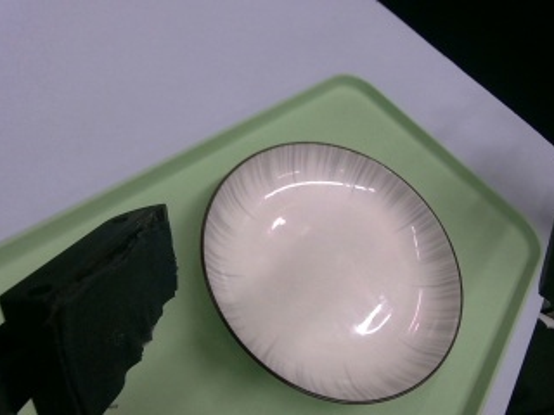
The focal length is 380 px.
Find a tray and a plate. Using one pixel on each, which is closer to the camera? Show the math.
Tray: pixel (198, 376), depth ≈ 20.6 cm
Plate: pixel (331, 261), depth ≈ 27.1 cm
Comparison: 20.6 < 27.1
Closer to the camera: tray
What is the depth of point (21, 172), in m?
0.232
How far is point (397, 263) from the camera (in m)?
0.288
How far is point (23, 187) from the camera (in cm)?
22.7
